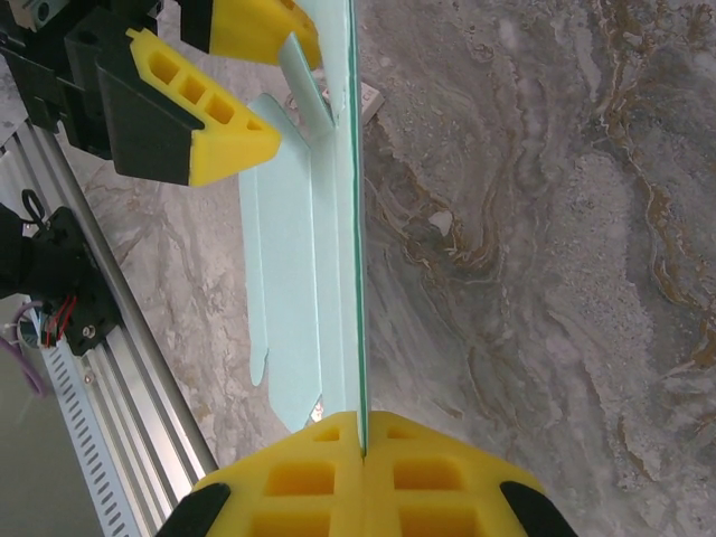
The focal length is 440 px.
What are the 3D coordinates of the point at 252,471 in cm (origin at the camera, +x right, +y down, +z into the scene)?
(-1.7, 3.2, 6.8)

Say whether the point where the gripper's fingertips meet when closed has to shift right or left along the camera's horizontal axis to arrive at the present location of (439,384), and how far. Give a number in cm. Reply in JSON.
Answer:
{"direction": "right", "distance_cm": 6.0}

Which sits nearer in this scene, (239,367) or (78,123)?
(78,123)

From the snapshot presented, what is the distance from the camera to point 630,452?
0.277 meters

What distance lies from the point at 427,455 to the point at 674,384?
283 millimetres

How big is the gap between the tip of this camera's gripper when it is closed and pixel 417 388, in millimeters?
255

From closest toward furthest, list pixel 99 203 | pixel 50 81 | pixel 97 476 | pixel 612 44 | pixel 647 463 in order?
pixel 50 81, pixel 647 463, pixel 612 44, pixel 97 476, pixel 99 203

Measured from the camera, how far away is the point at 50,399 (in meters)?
0.492

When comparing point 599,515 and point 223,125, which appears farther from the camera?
point 599,515

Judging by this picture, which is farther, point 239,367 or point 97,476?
point 97,476

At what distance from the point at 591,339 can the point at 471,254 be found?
10.5cm

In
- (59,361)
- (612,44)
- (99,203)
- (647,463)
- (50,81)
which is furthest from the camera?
(99,203)

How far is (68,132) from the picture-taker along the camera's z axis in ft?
0.588

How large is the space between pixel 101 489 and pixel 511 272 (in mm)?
445

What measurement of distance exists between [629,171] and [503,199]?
0.089 metres

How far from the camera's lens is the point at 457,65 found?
394 millimetres

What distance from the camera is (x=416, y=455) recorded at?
72mm

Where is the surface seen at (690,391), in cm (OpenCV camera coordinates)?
(20.9, 7.7, 27.3)

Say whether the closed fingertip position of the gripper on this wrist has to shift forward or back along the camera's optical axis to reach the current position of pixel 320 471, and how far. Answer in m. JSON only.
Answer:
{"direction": "back", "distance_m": 0.021}

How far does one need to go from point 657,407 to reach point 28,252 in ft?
1.882

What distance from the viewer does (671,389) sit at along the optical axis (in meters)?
0.277

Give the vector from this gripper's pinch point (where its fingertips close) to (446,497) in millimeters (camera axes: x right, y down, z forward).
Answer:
(11, -4, -33)

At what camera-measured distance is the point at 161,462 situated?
0.413m

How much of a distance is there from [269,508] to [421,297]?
30.3 cm

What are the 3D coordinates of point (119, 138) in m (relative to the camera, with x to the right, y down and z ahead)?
(-0.092, -0.050, 0.167)

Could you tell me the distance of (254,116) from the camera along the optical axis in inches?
6.84

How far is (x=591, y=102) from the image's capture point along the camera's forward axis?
0.340 metres
